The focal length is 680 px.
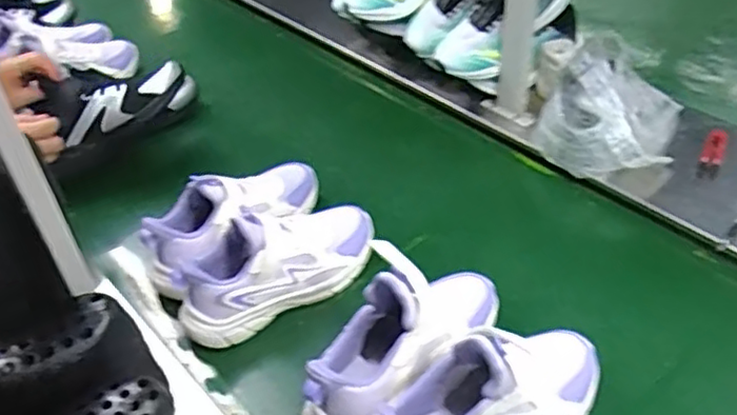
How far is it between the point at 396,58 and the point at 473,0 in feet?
0.732

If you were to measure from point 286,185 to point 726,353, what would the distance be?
546 millimetres

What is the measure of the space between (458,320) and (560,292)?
6.99 inches

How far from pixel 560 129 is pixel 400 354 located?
1.355 feet

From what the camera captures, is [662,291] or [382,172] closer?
[662,291]

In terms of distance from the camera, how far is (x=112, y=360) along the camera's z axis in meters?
0.578

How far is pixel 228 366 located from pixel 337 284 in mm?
159

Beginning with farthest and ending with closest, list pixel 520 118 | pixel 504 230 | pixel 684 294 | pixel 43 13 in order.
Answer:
pixel 43 13, pixel 520 118, pixel 504 230, pixel 684 294

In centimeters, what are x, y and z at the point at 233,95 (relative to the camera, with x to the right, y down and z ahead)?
(-22.5, -18.6, 112.8)

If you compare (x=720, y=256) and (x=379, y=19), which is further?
(x=379, y=19)

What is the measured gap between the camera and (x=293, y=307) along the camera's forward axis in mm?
795

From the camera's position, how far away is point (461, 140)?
104.8 centimetres

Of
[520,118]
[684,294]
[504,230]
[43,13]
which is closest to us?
[684,294]

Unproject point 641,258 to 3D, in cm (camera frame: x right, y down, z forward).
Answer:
(33.4, 6.2, 82.9)

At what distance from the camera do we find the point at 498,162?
3.252 feet

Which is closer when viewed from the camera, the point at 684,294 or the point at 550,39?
the point at 684,294

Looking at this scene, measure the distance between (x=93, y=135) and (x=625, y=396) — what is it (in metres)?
0.749

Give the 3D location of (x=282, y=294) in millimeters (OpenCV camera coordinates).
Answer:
(-98, 99, 775)

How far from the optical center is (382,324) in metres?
0.698

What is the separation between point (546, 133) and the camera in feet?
3.029

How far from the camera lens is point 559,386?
0.649 meters

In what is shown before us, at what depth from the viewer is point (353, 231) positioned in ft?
2.710

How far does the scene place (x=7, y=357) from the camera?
0.538m
